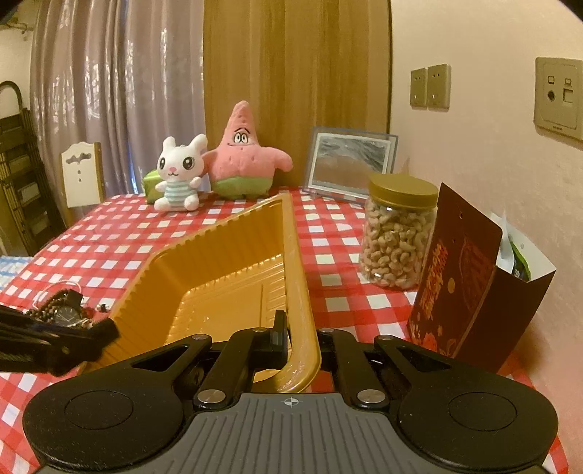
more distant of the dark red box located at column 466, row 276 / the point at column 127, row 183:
The point at column 127, row 183
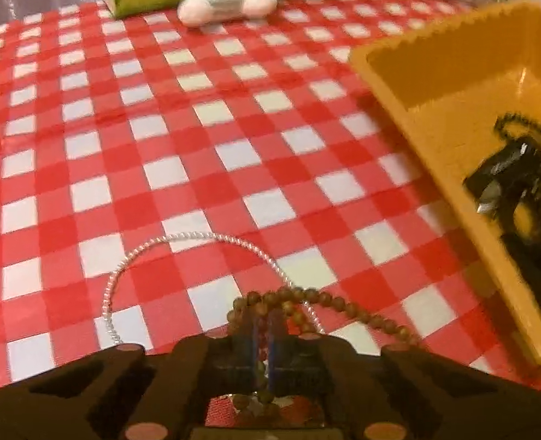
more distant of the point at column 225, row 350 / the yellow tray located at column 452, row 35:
The yellow tray located at column 452, row 35
